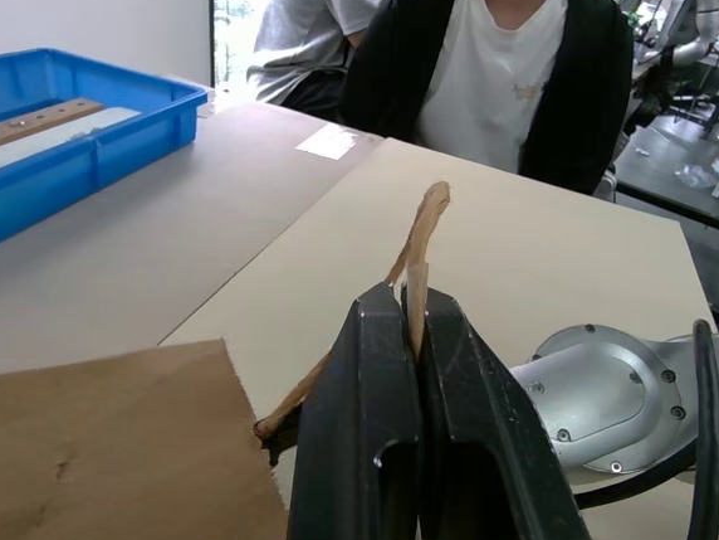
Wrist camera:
### camera to the spot at (308, 78) distance pls
55.7 inches

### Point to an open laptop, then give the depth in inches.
This photo doesn't show any open laptop.

### how about the spot at (426, 376), is it farther than 4 inches from the camera
Answer yes or no.
no

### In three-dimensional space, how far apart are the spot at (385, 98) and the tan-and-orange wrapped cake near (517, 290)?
This image doesn't seem to have a tan-and-orange wrapped cake in it.

### Give a pixel on a person, and its distance along the optical axis in inches.
(509, 59), 33.5 inches

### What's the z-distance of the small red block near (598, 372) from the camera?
The camera can't see the small red block from here.

